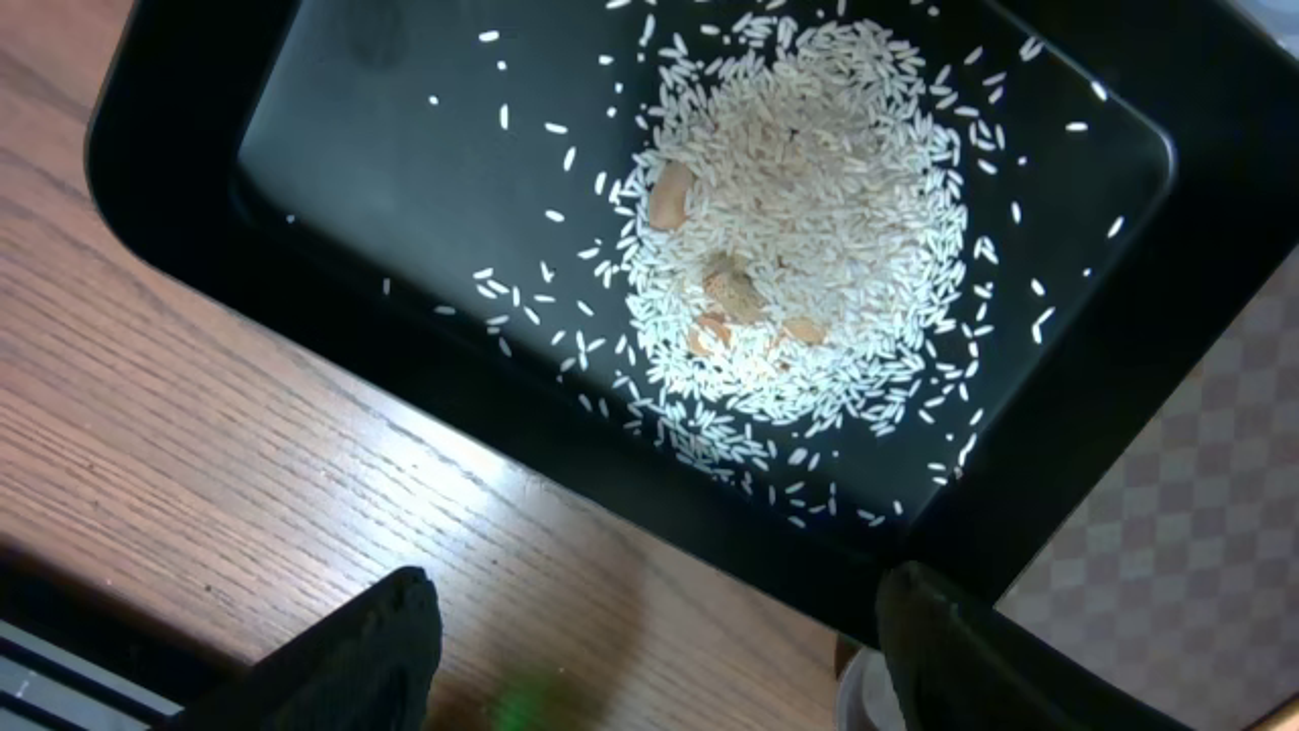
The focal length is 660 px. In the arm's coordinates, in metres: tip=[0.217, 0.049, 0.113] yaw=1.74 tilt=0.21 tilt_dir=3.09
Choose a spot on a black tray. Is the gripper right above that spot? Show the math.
Black tray: pixel (317, 193)
Spot straight below the gripper: (634, 378)
Offset right in the picture ≈ -0.095 m
Offset up in the picture ≈ 0.057 m
Picture right, in the arm's axes = (cos(yaw), sin(yaw)) = (cos(1.74), sin(1.74)) = (-0.168, 0.986)
Picture up, in the arm's axes = (-sin(yaw), cos(yaw)) = (-0.986, -0.168)
Move = offset right × picture right + offset up × picture up = -0.095 × (-0.168, 0.986) + 0.057 × (-0.986, -0.168) = (-0.040, -0.103) m
Goal = tip + move = (0.217, 0.049) + (-0.040, -0.103) = (0.177, -0.054) m
Distance to move = √((-0.040)² + (-0.103)²) = 0.110 m
Lined up (within 0.02 m)? 0.110 ≥ 0.02, so no
